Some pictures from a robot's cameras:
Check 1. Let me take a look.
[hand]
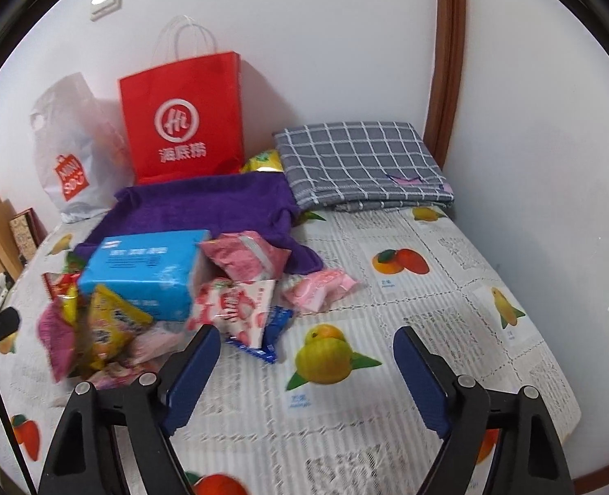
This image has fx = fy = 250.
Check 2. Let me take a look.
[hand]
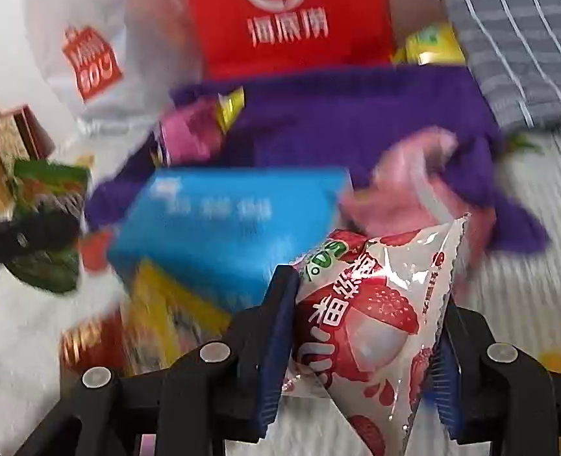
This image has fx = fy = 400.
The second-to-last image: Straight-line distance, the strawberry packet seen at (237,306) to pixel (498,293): 33 centimeters.
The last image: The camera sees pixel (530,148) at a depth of 29 centimeters.
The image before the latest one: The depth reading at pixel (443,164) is 57 centimeters.
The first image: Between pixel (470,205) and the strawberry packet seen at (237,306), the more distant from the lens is pixel (470,205).
